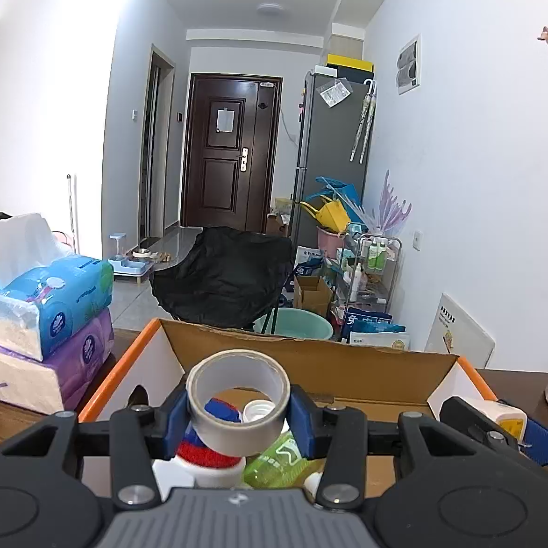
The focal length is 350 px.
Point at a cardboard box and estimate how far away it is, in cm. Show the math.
Pixel: (312, 295)
Edge pixels: (294, 288), (330, 299)
Apparent size = √((330 − 294)² + (299 − 288)²) = 38 px
True size ≈ 23.2 cm
Depth = focal length × true size / apparent size = 350 × 23.2 / 38 = 213.7 cm
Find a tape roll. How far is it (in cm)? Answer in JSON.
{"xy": [227, 369], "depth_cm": 16.0}
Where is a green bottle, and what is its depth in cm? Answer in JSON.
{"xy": [281, 464], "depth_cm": 23.5}
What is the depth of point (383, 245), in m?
1.634
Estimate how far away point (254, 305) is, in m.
1.413
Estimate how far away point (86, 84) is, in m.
2.004
